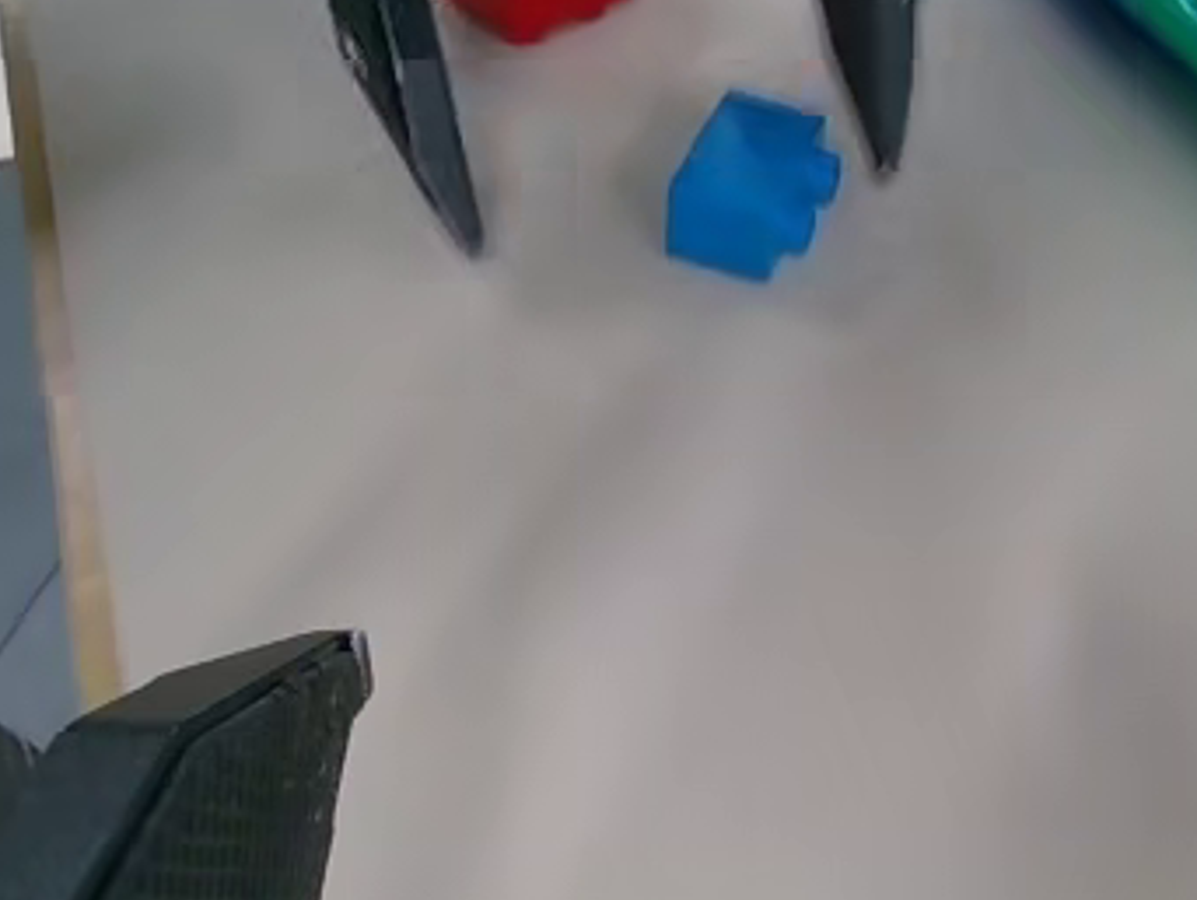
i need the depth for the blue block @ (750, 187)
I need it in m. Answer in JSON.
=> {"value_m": 0.231}
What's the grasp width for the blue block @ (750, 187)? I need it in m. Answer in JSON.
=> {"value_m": 0.023}
